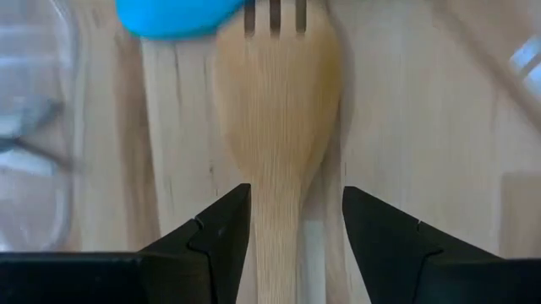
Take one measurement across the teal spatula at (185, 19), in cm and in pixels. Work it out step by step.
Actual size ≈ 5.4 cm
Edges: (120, 19), (228, 19)
Apparent size = 228 − 120 = 108 px
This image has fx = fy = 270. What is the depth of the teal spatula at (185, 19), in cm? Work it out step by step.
Distance = focal length × actual size / apparent size = 270 × 5.4 / 108 = 13.5 cm
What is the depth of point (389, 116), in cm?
14.2
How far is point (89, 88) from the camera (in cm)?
14.0
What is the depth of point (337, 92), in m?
0.136
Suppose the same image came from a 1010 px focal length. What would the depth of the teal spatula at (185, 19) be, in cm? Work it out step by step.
Distance = focal length × actual size / apparent size = 1010 × 5.4 / 108 = 50.5 cm
